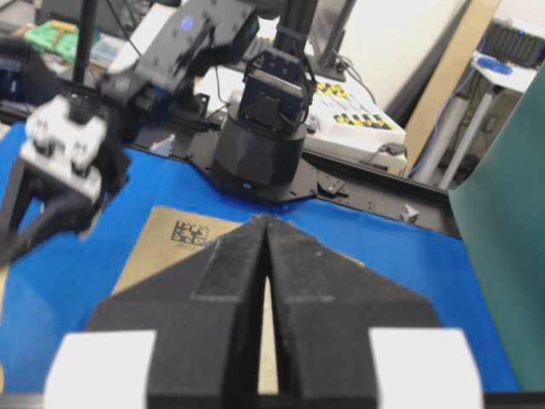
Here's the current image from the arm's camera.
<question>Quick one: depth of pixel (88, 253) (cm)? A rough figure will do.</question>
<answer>58 cm</answer>
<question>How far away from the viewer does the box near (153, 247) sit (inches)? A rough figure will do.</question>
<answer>18 in</answer>
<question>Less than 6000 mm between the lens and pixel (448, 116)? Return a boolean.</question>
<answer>true</answer>
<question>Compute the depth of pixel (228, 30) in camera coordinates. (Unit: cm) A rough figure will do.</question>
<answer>54 cm</answer>
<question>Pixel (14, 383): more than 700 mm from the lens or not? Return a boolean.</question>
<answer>false</answer>
